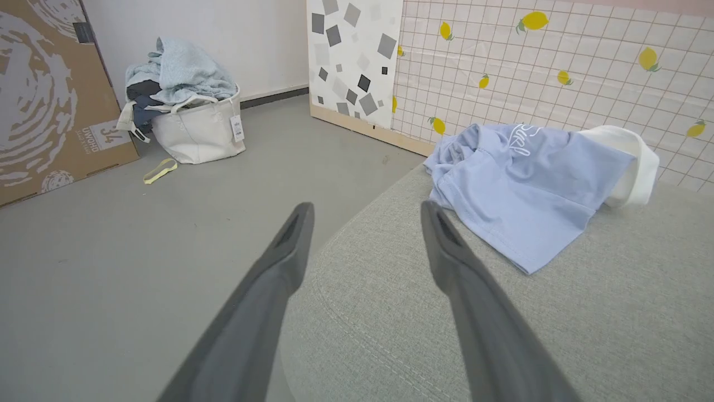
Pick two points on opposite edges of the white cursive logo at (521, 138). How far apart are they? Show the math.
Physical size ≈ 3.6 cm
Endpoints: (516, 152), (528, 125)
Size in the image = √((528 - 516)² + (152 - 125)²) = 30 px
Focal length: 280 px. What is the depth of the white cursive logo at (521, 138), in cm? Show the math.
Depth = focal length · physical size / size in the image = 280 · 3.6 / 30 = 33.6 cm
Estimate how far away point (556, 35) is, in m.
0.747
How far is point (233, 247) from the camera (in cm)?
75.9
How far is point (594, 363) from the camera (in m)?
0.185
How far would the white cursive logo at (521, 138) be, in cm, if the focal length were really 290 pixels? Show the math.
Depth = focal length · physical size / size in the image = 290 · 3.6 / 30 = 34.8 cm
